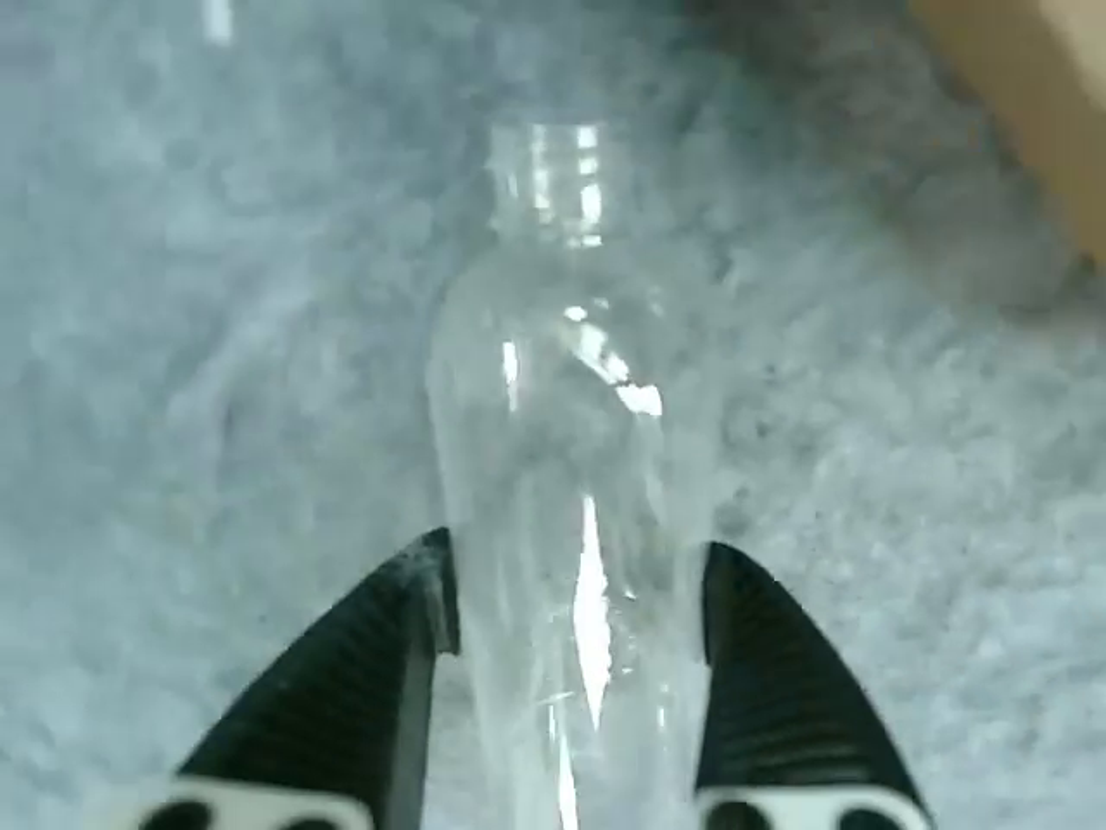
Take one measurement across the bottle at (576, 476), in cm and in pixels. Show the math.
Physical size ≈ 4.2 cm
Edges: (441, 476), (702, 476)
Size in the image = 702 − 441 = 261 px
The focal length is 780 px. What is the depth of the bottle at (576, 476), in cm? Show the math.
Distance from the camera = focal length × physical size ÷ size in the image = 780 × 4.2 ÷ 261 = 12.6 cm
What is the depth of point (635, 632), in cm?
13.3
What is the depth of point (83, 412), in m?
0.126
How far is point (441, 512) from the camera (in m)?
0.128
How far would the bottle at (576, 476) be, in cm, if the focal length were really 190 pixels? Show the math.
Distance from the camera = focal length × physical size ÷ size in the image = 190 × 4.2 ÷ 261 = 3.1 cm
